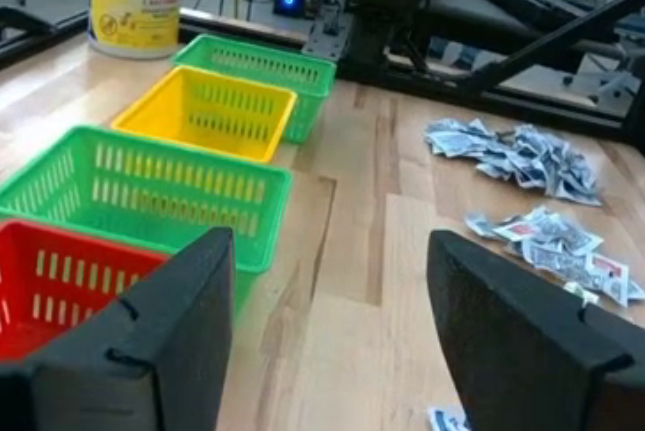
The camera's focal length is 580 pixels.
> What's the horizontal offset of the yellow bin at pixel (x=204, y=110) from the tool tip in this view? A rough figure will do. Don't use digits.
eighty millimetres left
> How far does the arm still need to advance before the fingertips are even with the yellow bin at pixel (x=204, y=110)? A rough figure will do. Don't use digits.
three hundred eighty-five millimetres
